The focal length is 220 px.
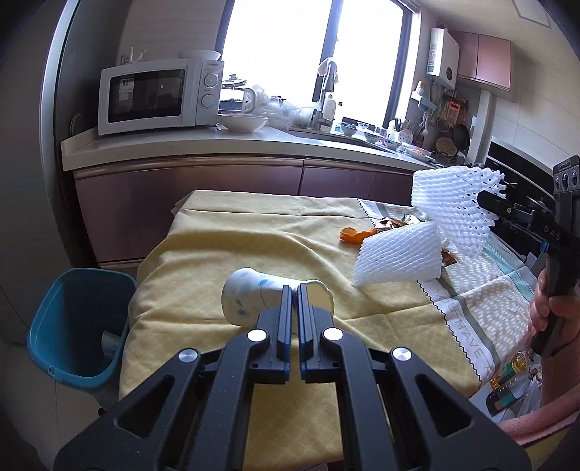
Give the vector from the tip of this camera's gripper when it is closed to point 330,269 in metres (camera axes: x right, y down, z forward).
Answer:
(0.049, 0.010, 0.153)

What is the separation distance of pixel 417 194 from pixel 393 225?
0.563ft

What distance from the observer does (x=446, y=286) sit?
0.301 metres

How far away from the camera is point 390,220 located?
15.96 inches

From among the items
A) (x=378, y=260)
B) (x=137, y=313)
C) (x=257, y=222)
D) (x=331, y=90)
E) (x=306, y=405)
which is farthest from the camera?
(x=331, y=90)

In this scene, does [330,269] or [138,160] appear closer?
[330,269]

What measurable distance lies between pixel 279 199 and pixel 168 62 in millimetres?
595

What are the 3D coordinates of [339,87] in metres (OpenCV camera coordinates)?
(0.318, -0.997, 1.255)

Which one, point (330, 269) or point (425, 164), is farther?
point (425, 164)

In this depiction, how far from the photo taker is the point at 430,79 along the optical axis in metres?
1.262

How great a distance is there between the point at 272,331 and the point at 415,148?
60.94 inches

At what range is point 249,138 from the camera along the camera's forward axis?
1.939ft

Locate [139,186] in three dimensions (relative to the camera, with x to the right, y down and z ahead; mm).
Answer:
(-414, -131, 491)

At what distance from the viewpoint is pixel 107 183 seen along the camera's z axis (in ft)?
1.436

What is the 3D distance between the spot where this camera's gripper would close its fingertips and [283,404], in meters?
0.100

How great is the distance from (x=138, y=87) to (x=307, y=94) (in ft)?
3.290

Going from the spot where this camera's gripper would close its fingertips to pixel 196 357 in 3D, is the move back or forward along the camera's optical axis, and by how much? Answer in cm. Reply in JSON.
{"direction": "back", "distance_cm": 6.5}

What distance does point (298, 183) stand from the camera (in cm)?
71.7

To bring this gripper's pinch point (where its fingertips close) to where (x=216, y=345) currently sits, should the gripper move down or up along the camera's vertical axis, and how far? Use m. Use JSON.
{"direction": "down", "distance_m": 0.062}

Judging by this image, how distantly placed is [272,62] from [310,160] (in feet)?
2.690

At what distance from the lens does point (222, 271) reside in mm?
253

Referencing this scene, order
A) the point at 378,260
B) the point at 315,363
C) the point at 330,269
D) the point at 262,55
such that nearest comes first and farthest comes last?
1. the point at 315,363
2. the point at 378,260
3. the point at 330,269
4. the point at 262,55

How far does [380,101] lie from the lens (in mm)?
1436

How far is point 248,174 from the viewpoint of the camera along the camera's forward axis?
0.623 m

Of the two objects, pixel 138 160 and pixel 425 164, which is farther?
pixel 425 164

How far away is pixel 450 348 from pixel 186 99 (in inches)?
33.91

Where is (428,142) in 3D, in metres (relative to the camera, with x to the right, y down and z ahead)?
(1.193, -0.804, 1.577)
